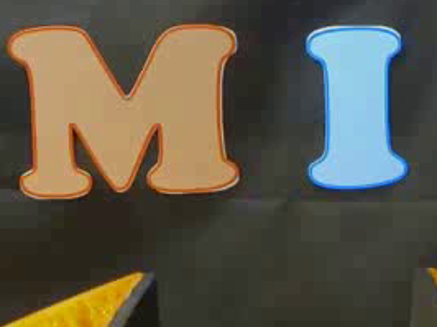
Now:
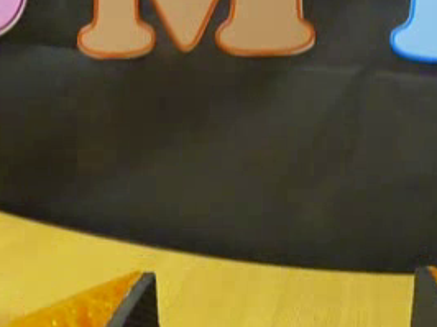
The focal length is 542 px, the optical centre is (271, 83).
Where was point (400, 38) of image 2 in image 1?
[317, 171]
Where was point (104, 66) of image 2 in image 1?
[46, 206]
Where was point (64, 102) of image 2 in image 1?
[12, 237]
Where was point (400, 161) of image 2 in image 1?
[327, 281]
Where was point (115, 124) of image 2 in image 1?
[62, 259]
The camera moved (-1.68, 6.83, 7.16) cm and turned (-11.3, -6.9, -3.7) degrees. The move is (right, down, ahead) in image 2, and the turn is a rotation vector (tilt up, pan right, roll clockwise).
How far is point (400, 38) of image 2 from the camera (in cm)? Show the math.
Match in image 1: (317, 171)
Lens distortion: too large to triangulate
Estimated depth ≈ 73.4 cm
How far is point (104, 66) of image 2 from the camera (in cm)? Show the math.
Match in image 1: (46, 206)
Lens distortion: too large to triangulate
Estimated depth ≈ 78.6 cm
